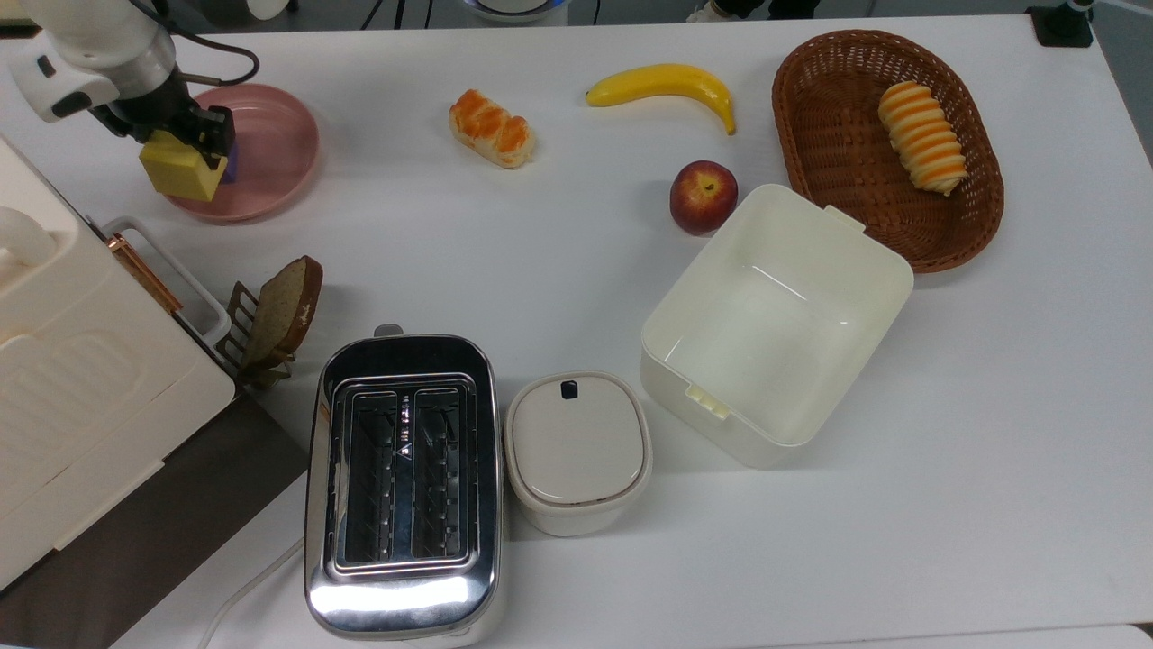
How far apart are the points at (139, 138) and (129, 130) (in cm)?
1.2
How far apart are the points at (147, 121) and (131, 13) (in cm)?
13.3
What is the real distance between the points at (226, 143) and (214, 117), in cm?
3.1
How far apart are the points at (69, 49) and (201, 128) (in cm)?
18.5
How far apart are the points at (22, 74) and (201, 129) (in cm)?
17.3
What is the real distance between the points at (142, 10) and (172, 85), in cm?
9.0
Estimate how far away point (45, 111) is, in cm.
67.8
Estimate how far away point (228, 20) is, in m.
0.646
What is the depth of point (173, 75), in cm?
74.6
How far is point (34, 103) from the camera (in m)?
0.676
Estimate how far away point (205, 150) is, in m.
0.845
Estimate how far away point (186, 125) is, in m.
0.803
